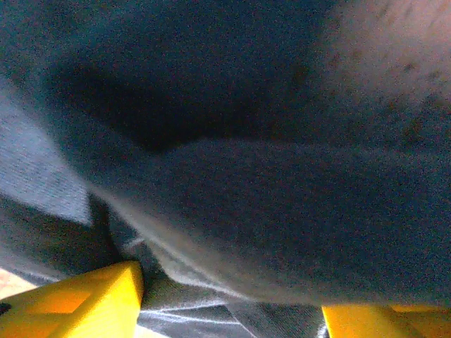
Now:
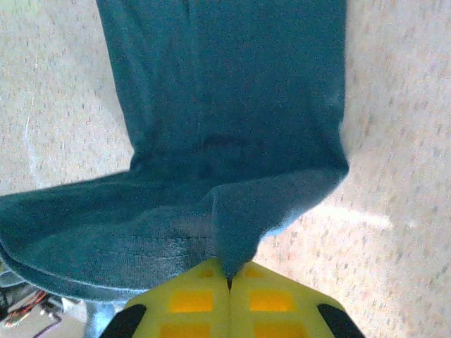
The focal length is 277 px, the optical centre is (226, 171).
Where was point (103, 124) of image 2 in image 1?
out of view
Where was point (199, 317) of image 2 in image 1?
on the gripper
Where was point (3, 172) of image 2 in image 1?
out of view
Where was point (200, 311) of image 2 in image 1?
on the gripper
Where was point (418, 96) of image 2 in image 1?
out of view
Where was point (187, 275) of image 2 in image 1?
on the gripper
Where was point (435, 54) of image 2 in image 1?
out of view
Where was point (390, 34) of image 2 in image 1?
out of view
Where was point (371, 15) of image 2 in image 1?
out of view
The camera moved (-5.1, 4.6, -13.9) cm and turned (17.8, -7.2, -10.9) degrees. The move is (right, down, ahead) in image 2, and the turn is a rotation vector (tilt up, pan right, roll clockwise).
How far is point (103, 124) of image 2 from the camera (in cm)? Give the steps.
In image 1: out of view, so can't triangulate
Depth by eye ≈ 29.5 cm
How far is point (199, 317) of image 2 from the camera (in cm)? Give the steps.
In image 1: it moves with the camera, so can't triangulate
Depth by eye ≈ 6.1 cm
